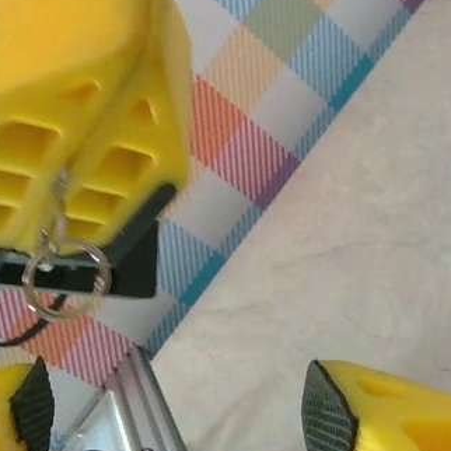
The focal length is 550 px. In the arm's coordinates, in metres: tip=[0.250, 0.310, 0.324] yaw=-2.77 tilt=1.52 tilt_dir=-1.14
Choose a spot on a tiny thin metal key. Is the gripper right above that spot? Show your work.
Tiny thin metal key: at (59, 212)
Where the gripper would land: right of the picture
Error right in the picture: about -0.003 m
Error up in the picture: about 0.029 m
Picture right, in the arm's axes = (cos(yaw), sin(yaw)) = (cos(-2.77), sin(-2.77)) = (-0.932, -0.363)
Picture up, in the arm's axes = (-sin(yaw), cos(yaw)) = (0.363, -0.932)
Move = error right * picture right + error up * picture up = -0.003 * (-0.932, -0.363) + 0.029 * (0.363, -0.932) = (0.013, -0.026) m
Goal = tip + move = (0.250, 0.310) + (0.013, -0.026) = (0.263, 0.284) m
Distance to move = sqrt(0.013^2 + (-0.026)^2) = 0.029 m
Lined up (within 0.02 m)? 0.029 >= 0.02, so no
